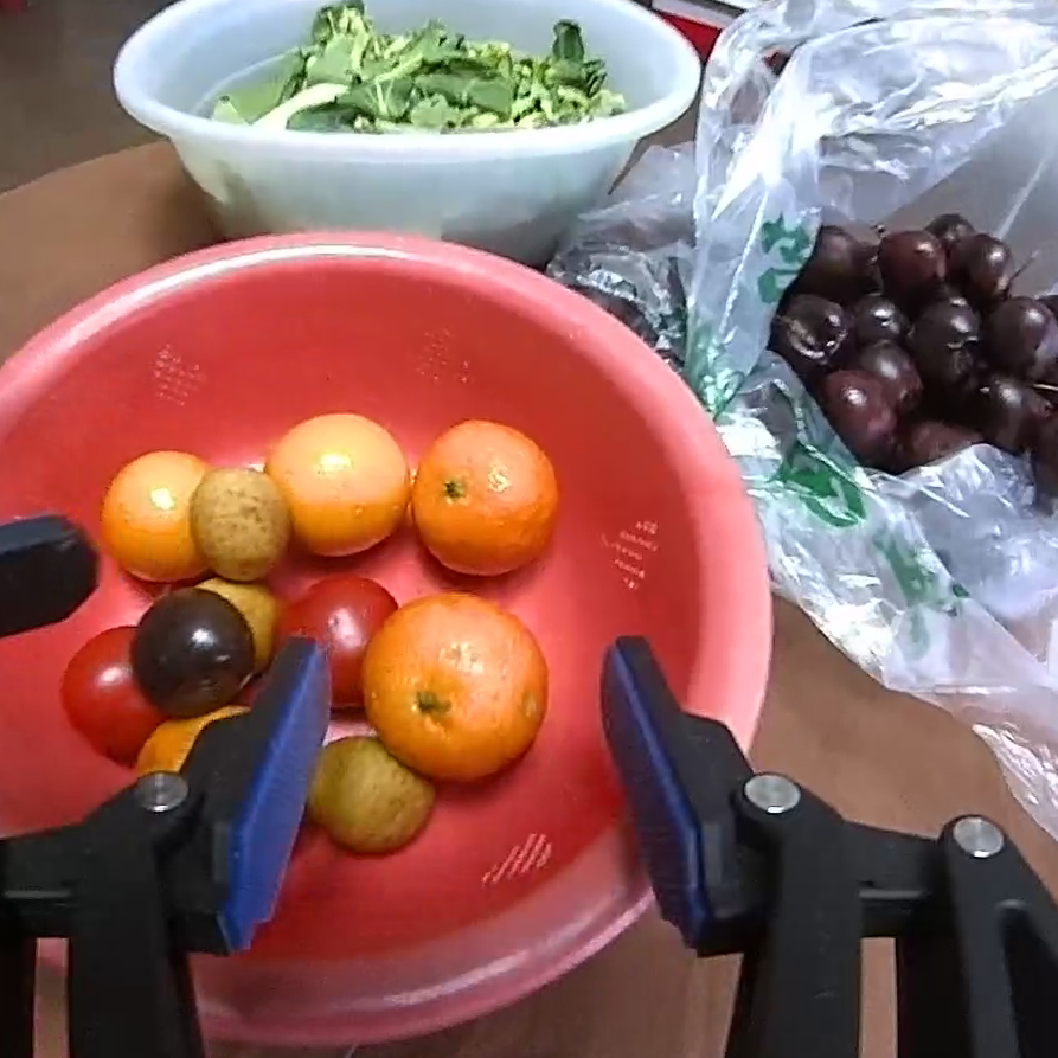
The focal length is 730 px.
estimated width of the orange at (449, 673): 4 centimetres.
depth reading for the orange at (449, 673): 14 centimetres.
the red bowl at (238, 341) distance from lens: 20 centimetres.
